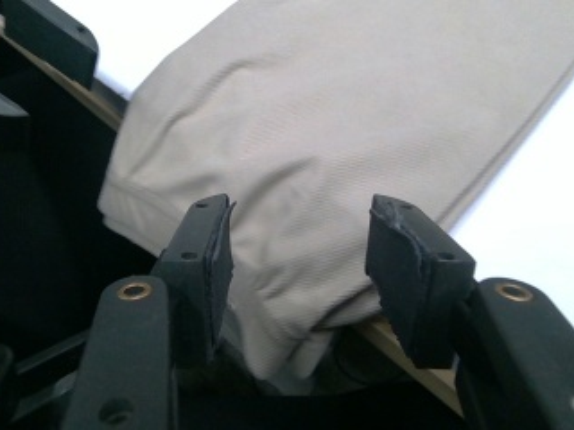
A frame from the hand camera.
<question>Estimate, in the real 3D scene, the distance from pixel <350, 251> to pixel <36, 172>.</question>
<answer>27.8 centimetres</answer>
<question>ok so pixel <147, 65> and pixel <36, 172>, which one is further away from the camera in this shot</question>
<answer>pixel <36, 172></answer>
<question>What depth would a depth sensor at the camera report for pixel <424, 344>?</question>
<answer>7.7 centimetres</answer>
<question>what depth is pixel <350, 251> at</question>
<answer>12.5 centimetres</answer>
<question>What's the depth of pixel <198, 140> in this frame?</question>
<answer>17.8 centimetres</answer>
<question>How far away does pixel <483, 174> sit from the point where this was shot?</question>
<answer>16.5 centimetres</answer>
<question>How far back from the lens is pixel <540, 51>?</question>
<answer>20.9 centimetres</answer>
<question>How far are pixel <483, 174> and pixel <198, 140> from each other?</question>
<answer>12.4 centimetres</answer>
